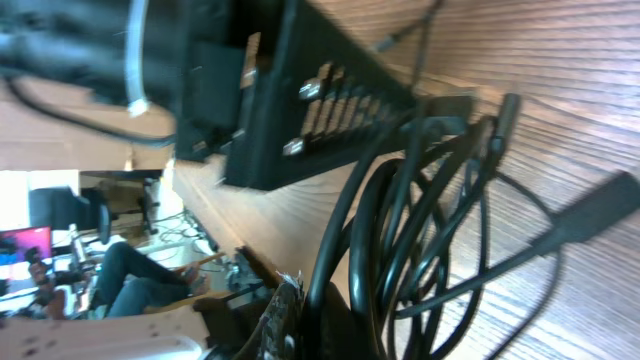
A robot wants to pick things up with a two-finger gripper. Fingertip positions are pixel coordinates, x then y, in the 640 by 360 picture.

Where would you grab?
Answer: [[448, 259], [500, 284]]

